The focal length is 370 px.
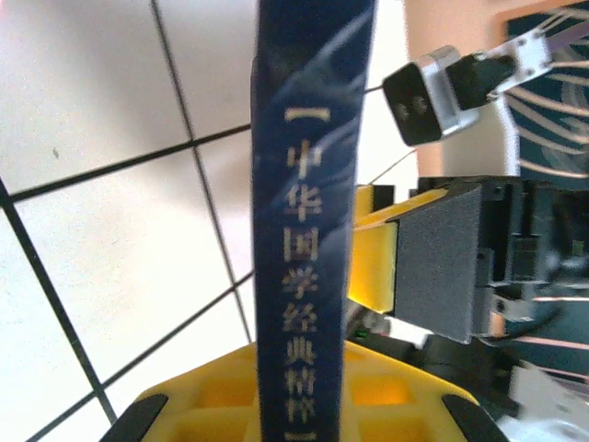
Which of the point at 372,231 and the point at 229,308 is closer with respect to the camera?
the point at 372,231

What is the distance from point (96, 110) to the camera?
17.2 centimetres

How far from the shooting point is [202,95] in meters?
0.221

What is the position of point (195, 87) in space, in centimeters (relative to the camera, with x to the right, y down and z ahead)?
(-5.8, -8.1, 21.7)

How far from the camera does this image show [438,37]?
514 mm

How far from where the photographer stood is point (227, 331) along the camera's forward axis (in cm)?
24.9

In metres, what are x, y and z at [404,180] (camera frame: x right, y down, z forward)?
(0.156, -0.059, 0.508)

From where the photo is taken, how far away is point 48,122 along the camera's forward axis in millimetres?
156

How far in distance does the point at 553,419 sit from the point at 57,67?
395 mm

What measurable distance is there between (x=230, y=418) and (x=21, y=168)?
0.145 meters

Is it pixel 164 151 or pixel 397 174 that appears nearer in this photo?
pixel 164 151

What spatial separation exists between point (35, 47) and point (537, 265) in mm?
227

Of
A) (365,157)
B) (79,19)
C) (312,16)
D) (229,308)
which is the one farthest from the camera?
(365,157)

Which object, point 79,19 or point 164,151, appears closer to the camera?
point 79,19

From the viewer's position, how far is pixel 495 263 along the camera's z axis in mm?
147

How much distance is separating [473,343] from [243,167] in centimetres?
25.2

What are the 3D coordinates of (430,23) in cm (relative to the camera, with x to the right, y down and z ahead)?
(19.5, -28.4, 51.3)

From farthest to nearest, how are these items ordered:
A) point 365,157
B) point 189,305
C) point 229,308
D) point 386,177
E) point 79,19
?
1. point 386,177
2. point 365,157
3. point 229,308
4. point 189,305
5. point 79,19

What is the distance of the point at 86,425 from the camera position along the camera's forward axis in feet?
0.577

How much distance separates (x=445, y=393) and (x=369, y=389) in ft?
0.046

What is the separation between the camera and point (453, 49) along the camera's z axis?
0.557 ft

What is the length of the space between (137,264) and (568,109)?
549 mm

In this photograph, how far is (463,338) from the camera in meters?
0.137
